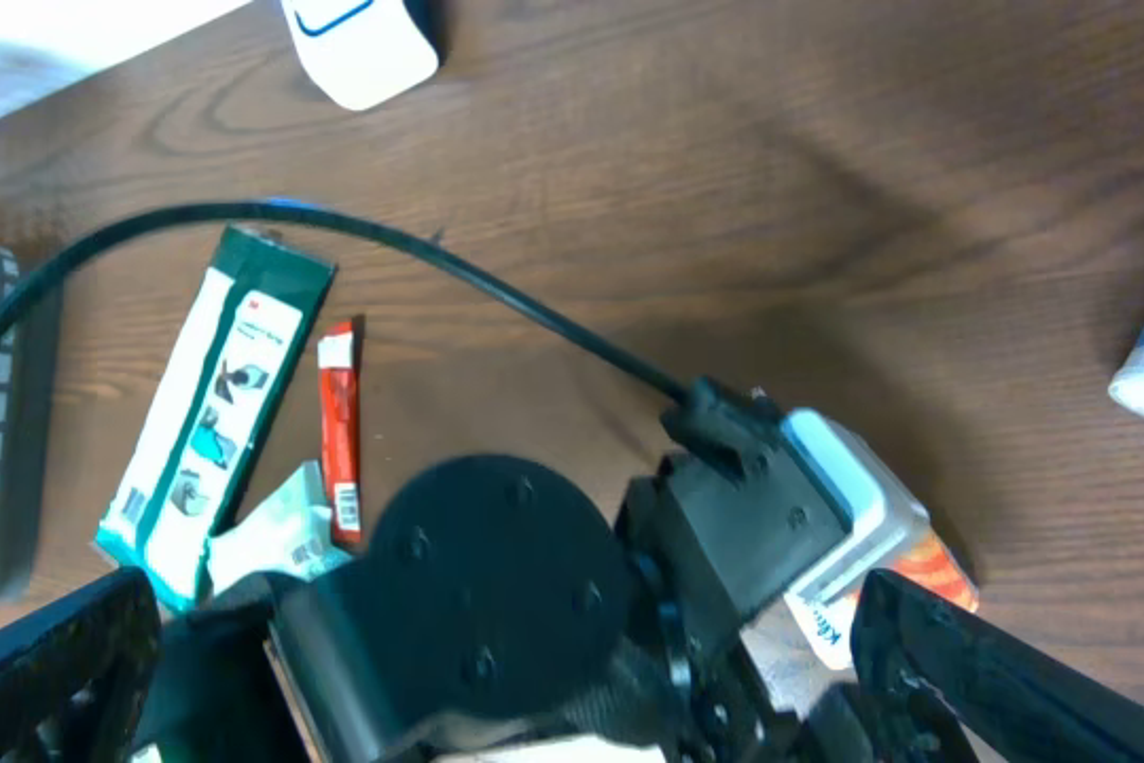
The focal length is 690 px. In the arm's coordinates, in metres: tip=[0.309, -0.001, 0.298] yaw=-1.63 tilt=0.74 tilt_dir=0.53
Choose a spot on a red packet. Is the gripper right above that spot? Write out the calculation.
Red packet: at (337, 346)
Spot straight below the gripper: (637, 579)
Offset right in the picture ≈ -0.280 m
Offset up in the picture ≈ 0.124 m
Picture right, in the arm's axes = (cos(yaw), sin(yaw)) = (cos(-1.63), sin(-1.63)) = (-0.059, -0.998)
Picture up, in the arm's axes = (-sin(yaw), cos(yaw)) = (0.998, -0.059)
Move = offset right × picture right + offset up × picture up = -0.280 × (-0.059, -0.998) + 0.124 × (0.998, -0.059) = (0.140, 0.272) m
Target = tip + move = (0.309, -0.001) + (0.140, 0.272) = (0.449, 0.271) m
Distance to move = √(0.140² + 0.272²) = 0.306 m
Lined up (within 0.02 m)? 0.306 ≥ 0.02, so no
